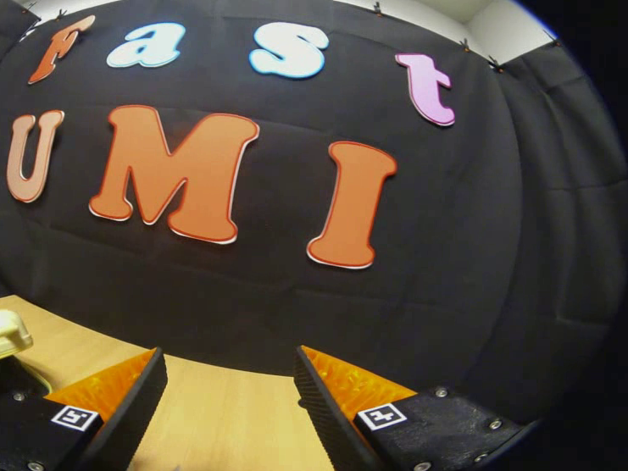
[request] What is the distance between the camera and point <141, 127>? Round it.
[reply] 48 cm
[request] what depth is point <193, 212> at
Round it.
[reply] 53 cm
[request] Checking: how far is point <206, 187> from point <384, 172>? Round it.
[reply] 40 cm
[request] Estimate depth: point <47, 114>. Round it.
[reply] 41 cm
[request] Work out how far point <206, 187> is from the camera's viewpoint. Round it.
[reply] 53 cm
